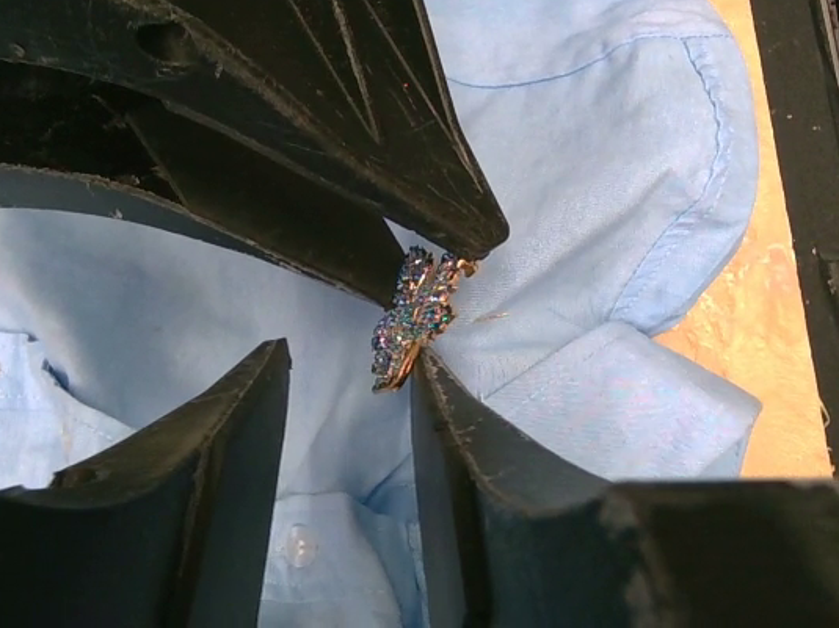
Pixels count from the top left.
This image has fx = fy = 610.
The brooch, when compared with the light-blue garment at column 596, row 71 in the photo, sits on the left.
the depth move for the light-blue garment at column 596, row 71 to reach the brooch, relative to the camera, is closer
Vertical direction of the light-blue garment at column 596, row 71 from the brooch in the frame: up
